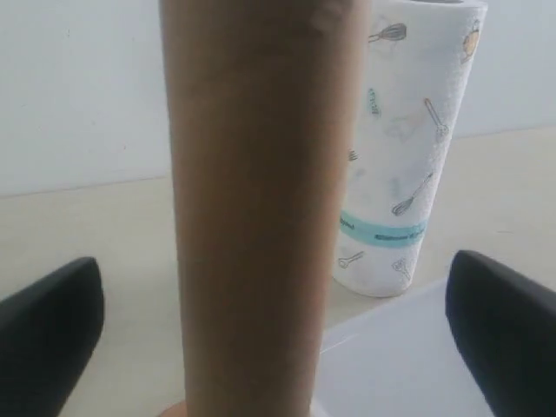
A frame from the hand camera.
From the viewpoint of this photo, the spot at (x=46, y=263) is 40 cm away.
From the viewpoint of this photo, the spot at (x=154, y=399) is 29 cm away.
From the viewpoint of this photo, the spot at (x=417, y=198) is 33 cm away.
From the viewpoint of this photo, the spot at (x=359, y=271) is 38 cm away.
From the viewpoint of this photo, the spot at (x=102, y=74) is 47 cm away.
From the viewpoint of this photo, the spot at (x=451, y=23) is 27 cm away.
